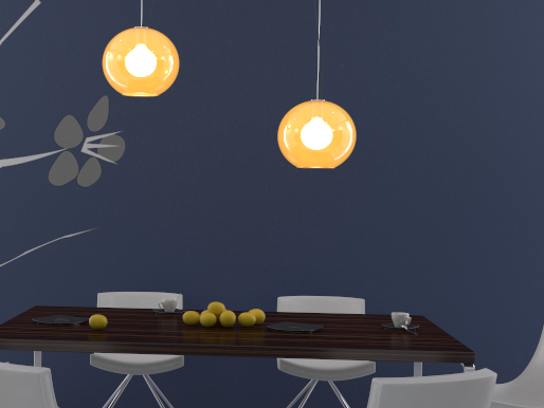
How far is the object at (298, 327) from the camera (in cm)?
430.0
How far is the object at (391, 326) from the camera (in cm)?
438.7
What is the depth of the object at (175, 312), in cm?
480.7
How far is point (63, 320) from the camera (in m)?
4.407
